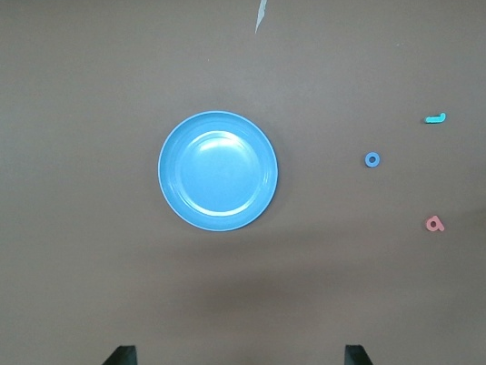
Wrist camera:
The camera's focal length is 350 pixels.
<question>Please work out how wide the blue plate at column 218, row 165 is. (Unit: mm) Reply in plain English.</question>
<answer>The blue plate at column 218, row 165 is roughly 198 millimeters across.</answer>
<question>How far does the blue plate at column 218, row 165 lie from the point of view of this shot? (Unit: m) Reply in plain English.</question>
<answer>The blue plate at column 218, row 165 has a depth from the camera of 0.598 meters.</answer>
